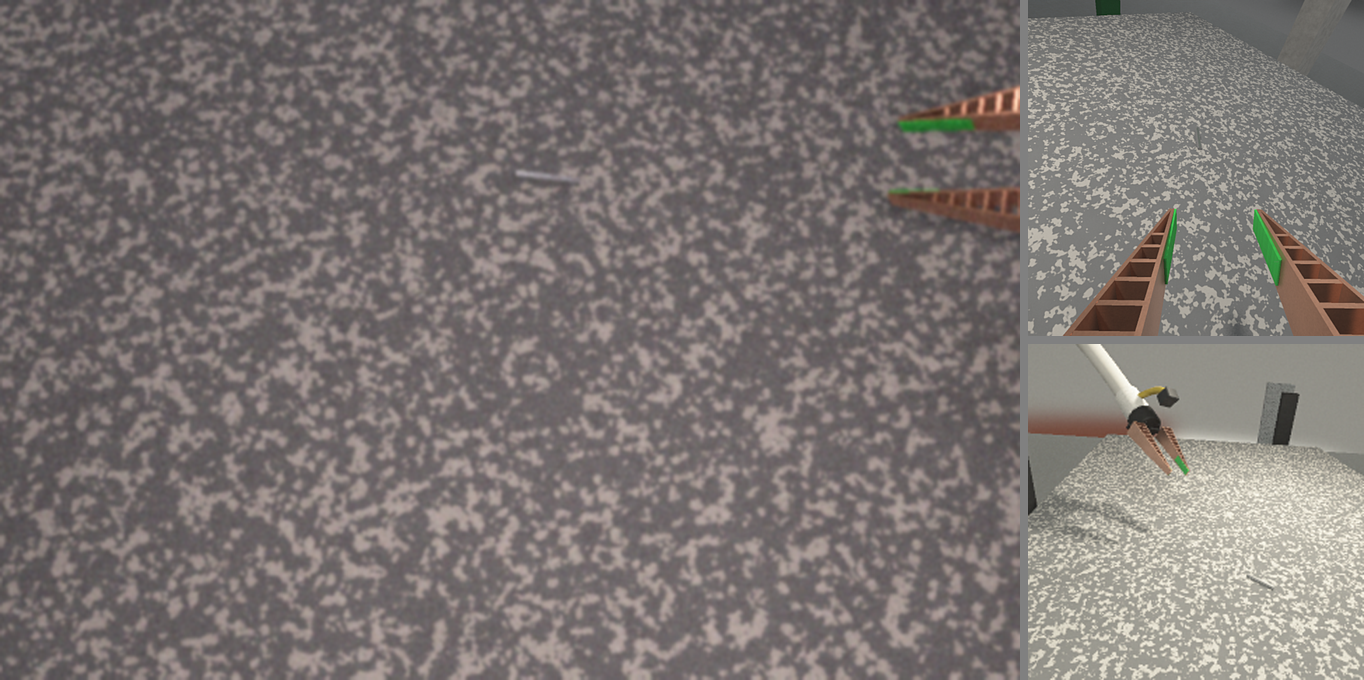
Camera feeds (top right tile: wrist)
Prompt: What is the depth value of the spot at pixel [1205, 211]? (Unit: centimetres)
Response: 29.2 cm

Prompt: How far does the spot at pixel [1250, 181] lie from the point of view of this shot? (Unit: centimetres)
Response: 34.5 cm

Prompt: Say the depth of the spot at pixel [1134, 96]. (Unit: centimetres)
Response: 42.6 cm

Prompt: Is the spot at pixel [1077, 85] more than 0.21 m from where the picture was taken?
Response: Yes

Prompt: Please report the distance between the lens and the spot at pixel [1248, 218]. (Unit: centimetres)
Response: 30.0 cm

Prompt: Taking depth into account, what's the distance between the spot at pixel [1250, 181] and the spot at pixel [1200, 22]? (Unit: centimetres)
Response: 69.7 cm

